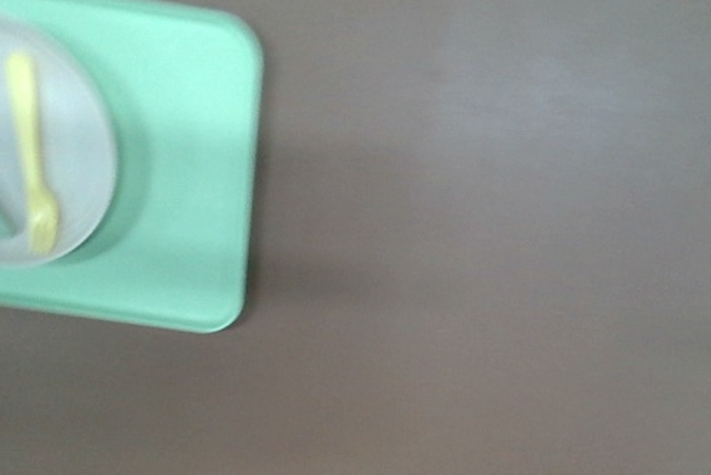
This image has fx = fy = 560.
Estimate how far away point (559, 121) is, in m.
0.452
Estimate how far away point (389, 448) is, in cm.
54.8
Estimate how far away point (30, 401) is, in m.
0.539
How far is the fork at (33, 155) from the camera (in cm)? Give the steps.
True size ≈ 16.4 cm
Edge pixels: (19, 50), (47, 252)
Apparent size = sqrt((47 - 19)^2 + (252 - 50)^2) = 204 px
Distance = focal length * true size / apparent size = 560 * 16.4 / 204 = 45.0 cm
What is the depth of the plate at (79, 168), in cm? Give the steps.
True size ≈ 19.5 cm
Edge pixels: (30, 26), (30, 263)
Apparent size = 263 - 26 = 237 px
Distance = focal length * true size / apparent size = 560 * 19.5 / 237 = 46.1 cm
